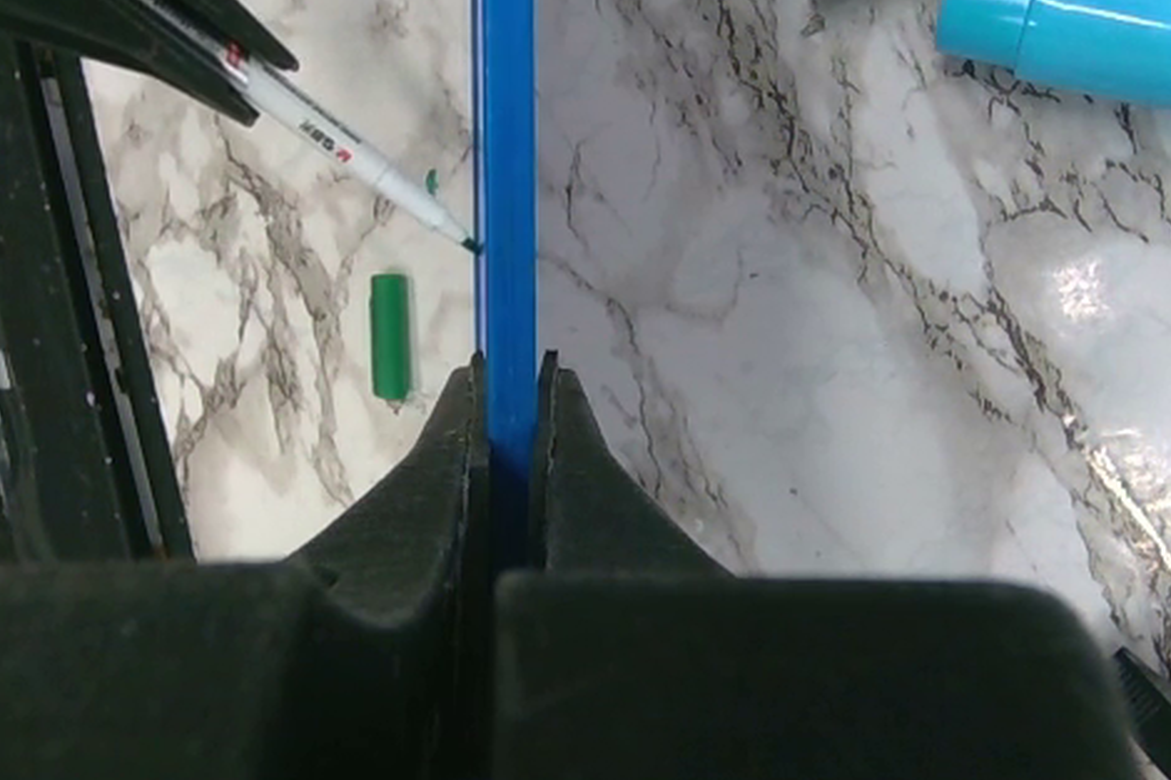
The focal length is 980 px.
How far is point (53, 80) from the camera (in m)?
0.396
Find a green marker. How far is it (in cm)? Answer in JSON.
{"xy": [389, 290], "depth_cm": 33.0}
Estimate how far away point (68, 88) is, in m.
0.393
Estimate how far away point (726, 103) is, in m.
0.287
